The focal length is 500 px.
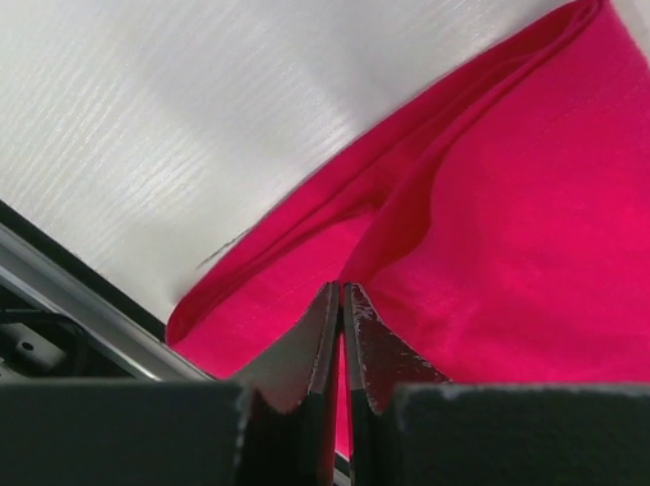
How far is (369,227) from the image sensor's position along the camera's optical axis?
0.186 metres

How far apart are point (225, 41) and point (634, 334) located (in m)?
0.188

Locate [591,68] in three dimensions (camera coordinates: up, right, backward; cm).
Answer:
(5.1, 7.8, -14.3)

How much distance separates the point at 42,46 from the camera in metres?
0.170

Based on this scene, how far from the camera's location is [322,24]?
0.491ft

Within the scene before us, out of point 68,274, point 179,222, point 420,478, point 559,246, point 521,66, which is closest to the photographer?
point 420,478

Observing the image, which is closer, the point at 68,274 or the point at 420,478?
the point at 420,478

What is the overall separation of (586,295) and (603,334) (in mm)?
23

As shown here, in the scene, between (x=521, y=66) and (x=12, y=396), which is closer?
(x=12, y=396)

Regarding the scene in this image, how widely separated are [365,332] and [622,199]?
116mm

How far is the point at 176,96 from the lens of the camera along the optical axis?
0.565 feet

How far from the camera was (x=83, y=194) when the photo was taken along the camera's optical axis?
8.12 inches

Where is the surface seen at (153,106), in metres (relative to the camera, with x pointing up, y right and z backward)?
(0.048, -0.060, -0.176)

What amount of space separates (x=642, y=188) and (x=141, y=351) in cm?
24.4

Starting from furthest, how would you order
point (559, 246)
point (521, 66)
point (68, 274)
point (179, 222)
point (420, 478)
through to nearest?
point (68, 274) > point (179, 222) > point (559, 246) > point (521, 66) > point (420, 478)

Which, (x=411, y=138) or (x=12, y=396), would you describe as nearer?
(x=12, y=396)

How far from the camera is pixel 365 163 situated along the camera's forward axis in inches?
6.89

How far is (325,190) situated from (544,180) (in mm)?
76

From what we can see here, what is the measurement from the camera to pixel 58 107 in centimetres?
18.3

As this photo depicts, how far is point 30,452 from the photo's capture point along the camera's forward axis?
32mm

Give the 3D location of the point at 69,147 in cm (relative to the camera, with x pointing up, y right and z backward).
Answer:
(3.6, -9.7, -19.3)

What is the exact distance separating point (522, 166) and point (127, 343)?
215 millimetres

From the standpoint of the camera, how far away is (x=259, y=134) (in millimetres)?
176
